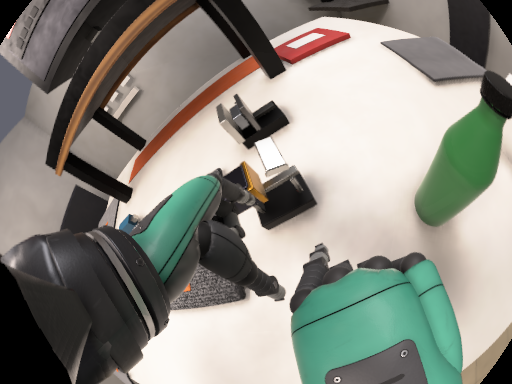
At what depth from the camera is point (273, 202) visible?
30.4 centimetres

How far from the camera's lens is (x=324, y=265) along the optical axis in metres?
0.113

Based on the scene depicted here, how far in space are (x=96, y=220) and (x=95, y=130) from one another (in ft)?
3.643

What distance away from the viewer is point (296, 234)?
11.27 inches

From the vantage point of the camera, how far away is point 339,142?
31.3cm

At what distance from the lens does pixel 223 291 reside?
28.7 centimetres

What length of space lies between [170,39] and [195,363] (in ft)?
6.964

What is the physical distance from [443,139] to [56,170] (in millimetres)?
1216

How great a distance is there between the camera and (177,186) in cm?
55.4

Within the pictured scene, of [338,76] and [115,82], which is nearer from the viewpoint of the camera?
[338,76]

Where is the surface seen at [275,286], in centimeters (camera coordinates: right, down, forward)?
(1.7, 8.0, 13.6)

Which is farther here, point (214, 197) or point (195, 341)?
point (195, 341)

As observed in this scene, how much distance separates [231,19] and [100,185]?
0.925 m

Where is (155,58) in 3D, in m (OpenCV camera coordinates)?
(-0.983, -1.306, 1.194)

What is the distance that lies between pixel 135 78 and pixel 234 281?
6.829 ft

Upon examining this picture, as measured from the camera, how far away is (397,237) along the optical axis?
0.643 feet

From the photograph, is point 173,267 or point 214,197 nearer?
point 173,267

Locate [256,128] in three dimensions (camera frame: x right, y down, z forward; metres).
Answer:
(0.001, -0.148, 0.396)

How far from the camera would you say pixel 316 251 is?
14.2 centimetres

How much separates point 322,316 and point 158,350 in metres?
0.567

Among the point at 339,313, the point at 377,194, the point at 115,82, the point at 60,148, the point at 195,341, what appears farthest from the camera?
the point at 115,82

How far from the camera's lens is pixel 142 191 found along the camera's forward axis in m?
0.733

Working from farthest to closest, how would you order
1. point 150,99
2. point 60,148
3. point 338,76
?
1. point 150,99
2. point 60,148
3. point 338,76
